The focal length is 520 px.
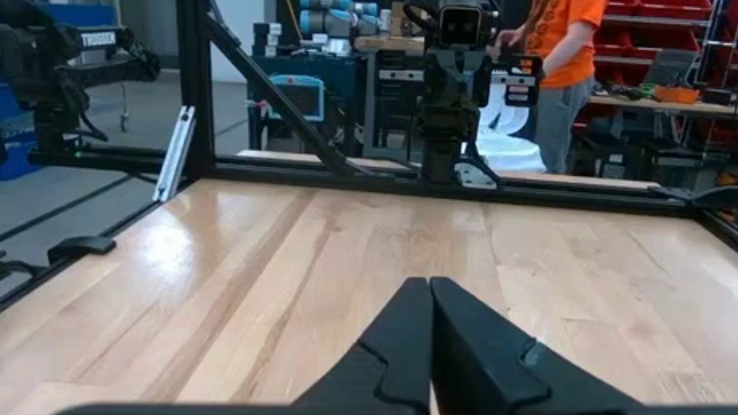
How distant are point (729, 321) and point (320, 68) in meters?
2.410

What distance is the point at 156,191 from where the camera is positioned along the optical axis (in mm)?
691

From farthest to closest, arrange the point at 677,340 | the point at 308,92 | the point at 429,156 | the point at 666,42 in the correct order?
the point at 666,42 > the point at 308,92 > the point at 429,156 > the point at 677,340

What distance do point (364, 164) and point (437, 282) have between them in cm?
73.1

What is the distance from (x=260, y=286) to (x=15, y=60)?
465 millimetres

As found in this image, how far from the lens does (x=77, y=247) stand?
1.739 ft

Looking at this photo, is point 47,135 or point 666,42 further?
point 666,42

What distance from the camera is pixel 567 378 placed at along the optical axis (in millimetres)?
64

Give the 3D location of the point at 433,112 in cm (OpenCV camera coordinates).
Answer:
(8.7, -12.8, 70.6)

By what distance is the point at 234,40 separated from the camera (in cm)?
71.8

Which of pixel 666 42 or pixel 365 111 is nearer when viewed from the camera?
pixel 365 111

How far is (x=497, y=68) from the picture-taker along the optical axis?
23.71 inches

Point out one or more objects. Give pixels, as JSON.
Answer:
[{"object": "person", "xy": [565, 29]}]

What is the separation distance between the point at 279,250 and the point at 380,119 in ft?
7.526

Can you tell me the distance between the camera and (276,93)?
73.4cm

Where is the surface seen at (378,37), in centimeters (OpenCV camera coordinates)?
(4.8, -83.8, 256.9)

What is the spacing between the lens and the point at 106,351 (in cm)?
38.3

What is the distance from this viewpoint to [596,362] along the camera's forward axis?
1.311ft
